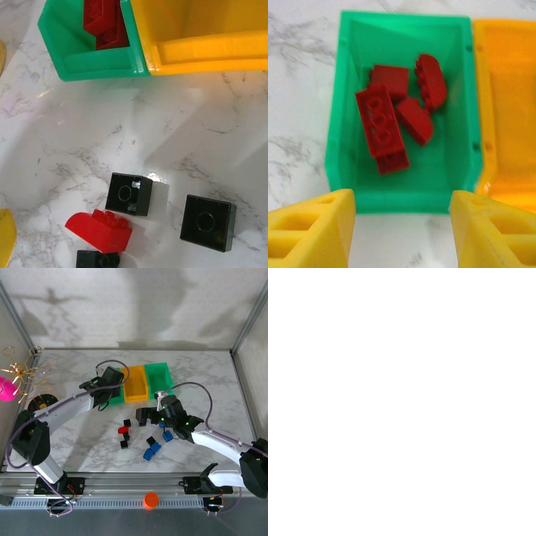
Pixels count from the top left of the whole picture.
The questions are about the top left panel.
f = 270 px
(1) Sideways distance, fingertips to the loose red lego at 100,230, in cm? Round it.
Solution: left: 4 centimetres
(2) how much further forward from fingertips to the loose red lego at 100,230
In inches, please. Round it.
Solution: 3 inches
